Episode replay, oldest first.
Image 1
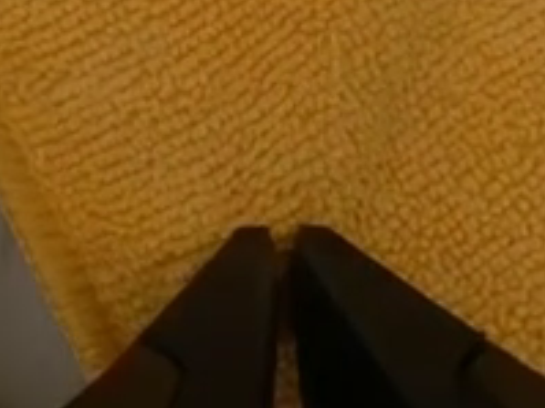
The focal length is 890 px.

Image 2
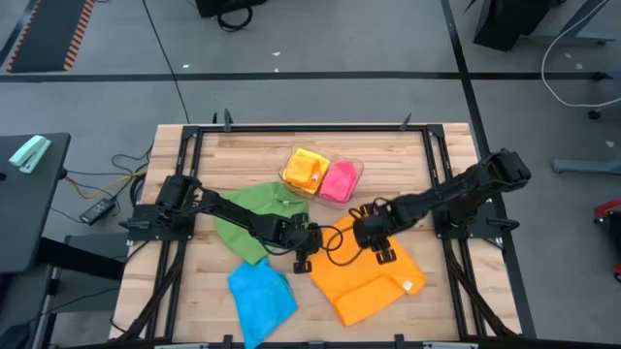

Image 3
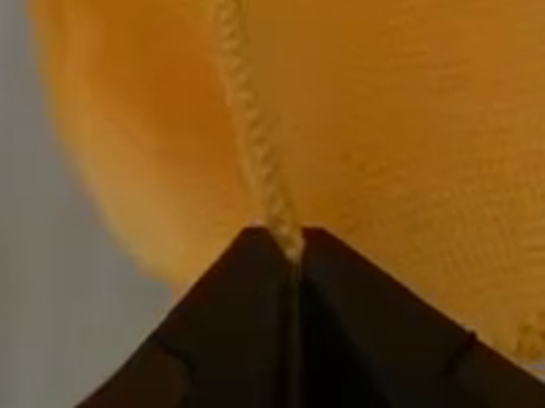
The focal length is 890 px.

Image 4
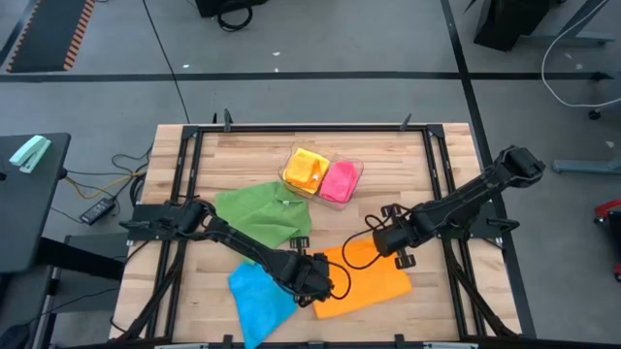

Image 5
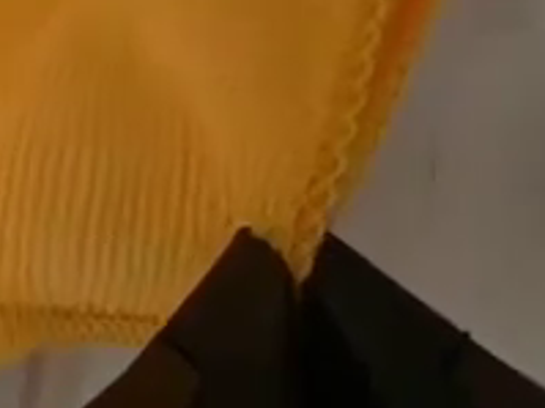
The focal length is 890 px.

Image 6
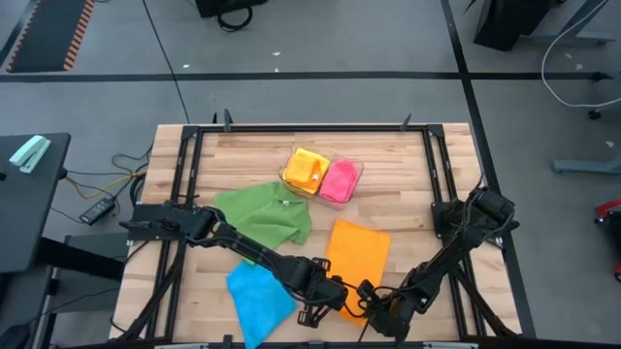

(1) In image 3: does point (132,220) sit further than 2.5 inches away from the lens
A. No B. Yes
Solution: B
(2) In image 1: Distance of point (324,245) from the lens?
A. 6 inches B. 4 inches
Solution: B
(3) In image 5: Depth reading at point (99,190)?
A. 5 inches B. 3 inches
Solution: A
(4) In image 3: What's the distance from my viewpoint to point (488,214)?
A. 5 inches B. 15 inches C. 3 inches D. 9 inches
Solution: A
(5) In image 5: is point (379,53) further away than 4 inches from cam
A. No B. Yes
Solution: B
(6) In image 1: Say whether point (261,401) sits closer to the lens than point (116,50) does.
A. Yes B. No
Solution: A
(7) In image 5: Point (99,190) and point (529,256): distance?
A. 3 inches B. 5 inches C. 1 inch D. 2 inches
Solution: A
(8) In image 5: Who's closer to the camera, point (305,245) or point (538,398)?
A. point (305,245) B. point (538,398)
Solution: B
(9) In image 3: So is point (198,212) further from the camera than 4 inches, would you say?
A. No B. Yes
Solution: B
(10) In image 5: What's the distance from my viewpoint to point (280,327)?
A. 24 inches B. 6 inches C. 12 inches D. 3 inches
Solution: D
